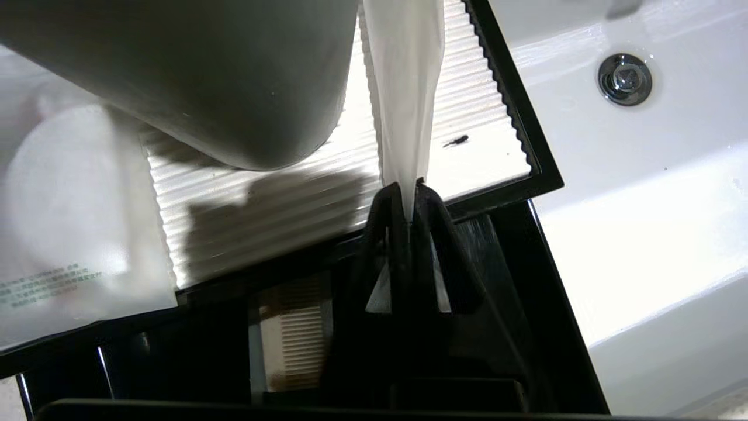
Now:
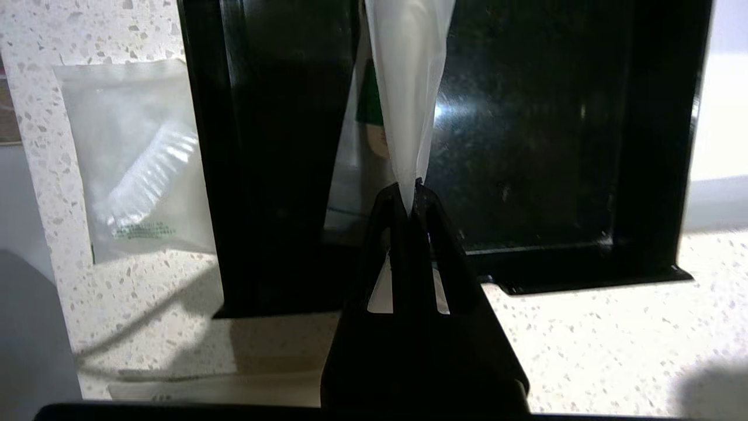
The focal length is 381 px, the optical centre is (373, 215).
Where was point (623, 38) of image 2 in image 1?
[505, 290]
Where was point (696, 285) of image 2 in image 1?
out of view
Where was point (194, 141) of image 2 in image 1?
out of view
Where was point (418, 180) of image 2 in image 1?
on the gripper
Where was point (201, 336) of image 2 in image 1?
out of view
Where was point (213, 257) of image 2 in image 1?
out of view
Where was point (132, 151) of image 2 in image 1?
out of view
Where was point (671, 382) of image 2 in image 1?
out of view
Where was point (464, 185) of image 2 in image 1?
out of view
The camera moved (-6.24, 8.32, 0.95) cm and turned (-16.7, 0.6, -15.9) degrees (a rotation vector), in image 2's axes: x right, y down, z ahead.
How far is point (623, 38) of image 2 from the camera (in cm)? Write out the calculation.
Same point in image 1: (505, 290)
Lens distortion: small
Corrected for the turn = (505, 290) rotated by (16.7, -0.6, 15.9) degrees = (487, 211)
Disparity in y = 211 - 38 = 173 px
Pixels from centre = 211 - 215 = -4 px
Depth = (focal length * move down - pixels from centre * move ahead) / disparity = (381 * 8.32 - (-4) * 0.95) / 173 = (3169.92 - (-3.8)) / 173 = 3173.72 / 173 = 18.3 cm
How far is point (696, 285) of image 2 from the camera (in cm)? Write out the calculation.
Same point in image 1: out of view, so can't triangulate
Estimated depth: about 22.1 cm
